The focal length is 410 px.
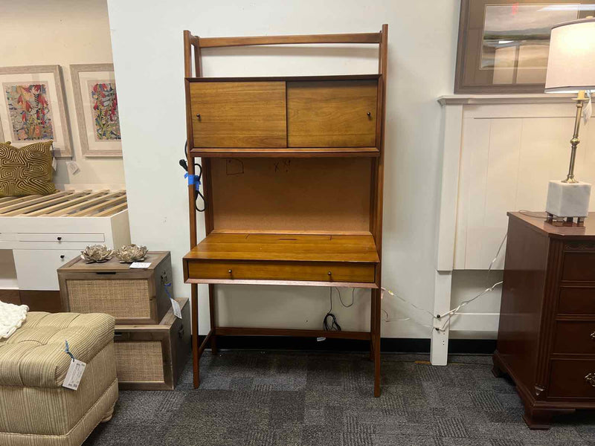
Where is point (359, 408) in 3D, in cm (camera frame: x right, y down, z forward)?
(29, 86, 188)

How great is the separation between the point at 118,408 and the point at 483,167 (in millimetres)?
2099

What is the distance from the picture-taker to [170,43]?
2035 millimetres

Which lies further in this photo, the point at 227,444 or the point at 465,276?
the point at 465,276

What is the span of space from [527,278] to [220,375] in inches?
61.8

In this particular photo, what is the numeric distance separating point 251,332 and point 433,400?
1003 mm

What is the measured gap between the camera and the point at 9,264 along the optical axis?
9.40ft

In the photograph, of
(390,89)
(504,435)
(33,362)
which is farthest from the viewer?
(390,89)

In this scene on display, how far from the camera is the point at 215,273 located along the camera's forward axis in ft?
5.89

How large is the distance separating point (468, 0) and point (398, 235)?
1.16 meters

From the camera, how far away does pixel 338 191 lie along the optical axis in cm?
212

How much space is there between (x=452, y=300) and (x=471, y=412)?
593 mm

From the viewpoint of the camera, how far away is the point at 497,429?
1744mm

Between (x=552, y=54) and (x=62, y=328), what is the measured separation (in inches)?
89.4

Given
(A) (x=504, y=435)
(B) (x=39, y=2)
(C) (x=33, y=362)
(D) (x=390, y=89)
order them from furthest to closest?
(B) (x=39, y=2) > (D) (x=390, y=89) > (A) (x=504, y=435) > (C) (x=33, y=362)

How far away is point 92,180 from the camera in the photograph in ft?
10.6

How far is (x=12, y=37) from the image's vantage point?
306 centimetres

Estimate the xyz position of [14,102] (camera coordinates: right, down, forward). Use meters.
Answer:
(-2.19, -0.93, 3.15)

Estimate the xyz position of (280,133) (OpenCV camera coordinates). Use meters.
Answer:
(-0.08, -0.39, 1.79)

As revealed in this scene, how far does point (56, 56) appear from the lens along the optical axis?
305cm

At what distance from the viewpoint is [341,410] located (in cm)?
187

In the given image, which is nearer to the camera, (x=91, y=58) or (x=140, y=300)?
(x=140, y=300)
